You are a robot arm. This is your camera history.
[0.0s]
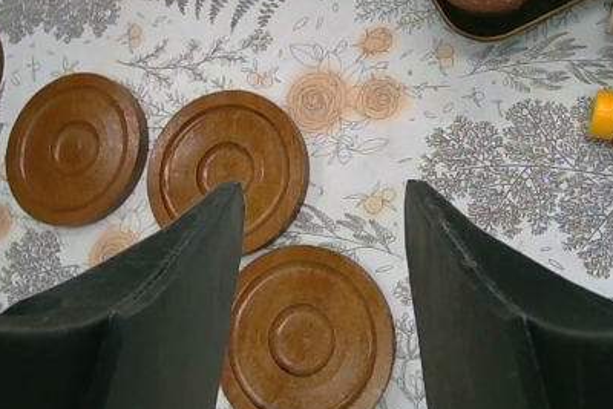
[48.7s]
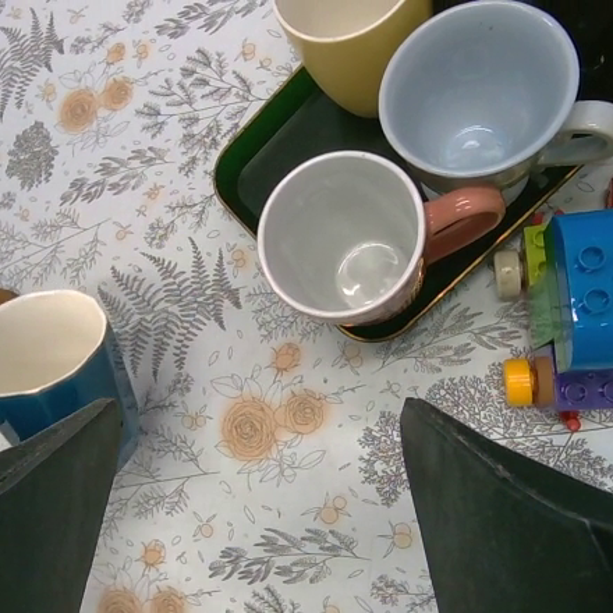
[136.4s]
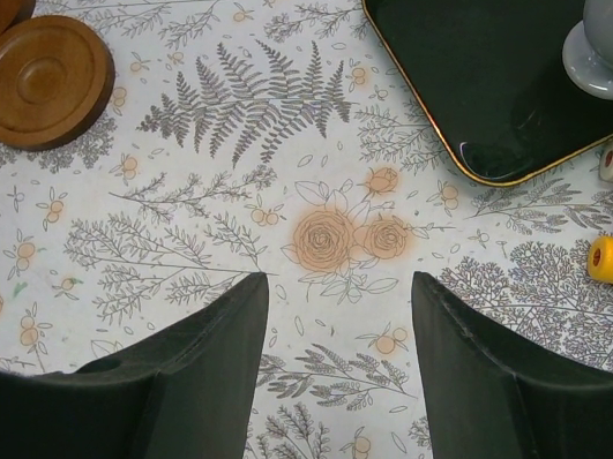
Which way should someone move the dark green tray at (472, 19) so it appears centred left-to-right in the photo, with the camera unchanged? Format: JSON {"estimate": "left"}
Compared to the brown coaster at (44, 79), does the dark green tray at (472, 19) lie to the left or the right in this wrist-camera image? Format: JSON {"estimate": "right"}
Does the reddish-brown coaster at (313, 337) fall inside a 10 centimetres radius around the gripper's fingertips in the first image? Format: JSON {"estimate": false}
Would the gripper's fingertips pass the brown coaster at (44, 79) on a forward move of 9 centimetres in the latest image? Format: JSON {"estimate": false}
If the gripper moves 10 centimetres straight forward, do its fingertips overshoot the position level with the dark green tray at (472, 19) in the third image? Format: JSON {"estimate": false}
